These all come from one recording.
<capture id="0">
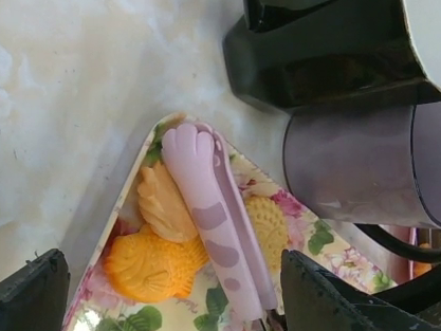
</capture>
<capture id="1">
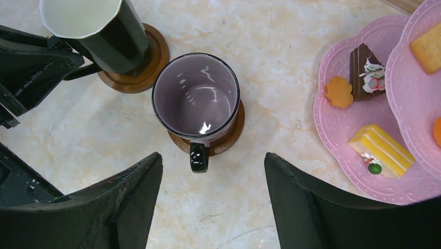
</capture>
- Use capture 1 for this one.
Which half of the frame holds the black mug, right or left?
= left
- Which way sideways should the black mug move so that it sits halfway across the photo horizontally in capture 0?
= left
